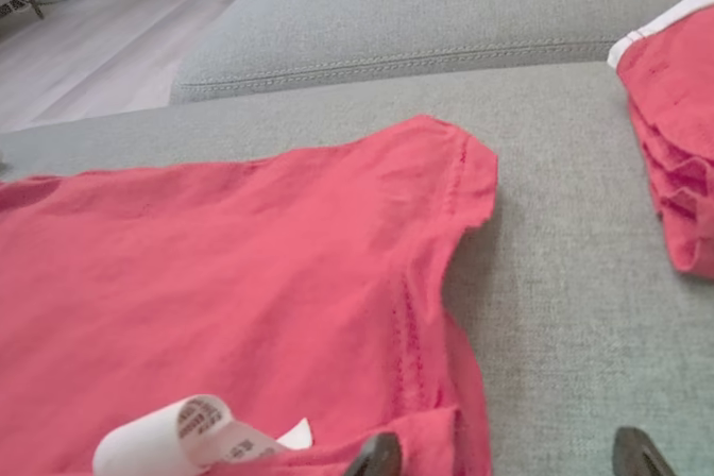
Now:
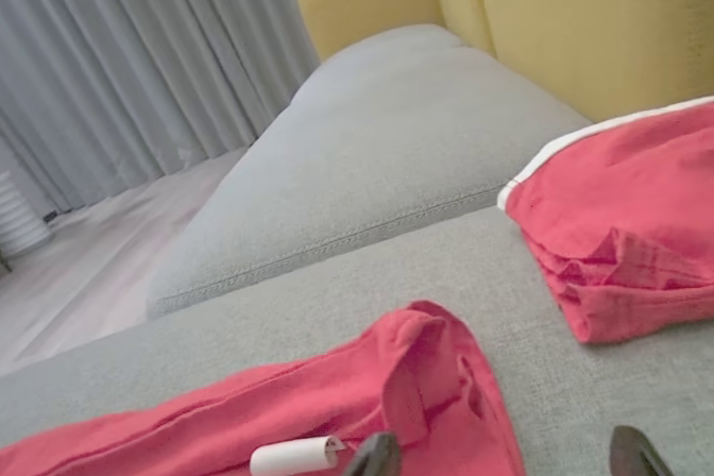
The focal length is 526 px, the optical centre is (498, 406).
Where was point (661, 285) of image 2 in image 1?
out of view
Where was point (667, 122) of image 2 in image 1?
out of view
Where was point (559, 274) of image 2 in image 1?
[670, 172]
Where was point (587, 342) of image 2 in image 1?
[685, 272]
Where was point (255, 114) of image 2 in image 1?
out of view
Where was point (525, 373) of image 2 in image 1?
[598, 291]
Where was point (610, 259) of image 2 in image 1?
out of view
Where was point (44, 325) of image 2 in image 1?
[69, 86]
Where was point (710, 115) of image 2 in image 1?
out of view
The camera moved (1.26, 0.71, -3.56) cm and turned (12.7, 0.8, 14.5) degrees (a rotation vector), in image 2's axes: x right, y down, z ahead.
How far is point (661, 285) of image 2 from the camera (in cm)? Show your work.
In image 1: out of view, so can't triangulate
Estimated depth ≈ 19.3 cm
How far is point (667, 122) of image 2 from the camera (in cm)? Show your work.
In image 1: out of view, so can't triangulate
Estimated depth ≈ 25.3 cm
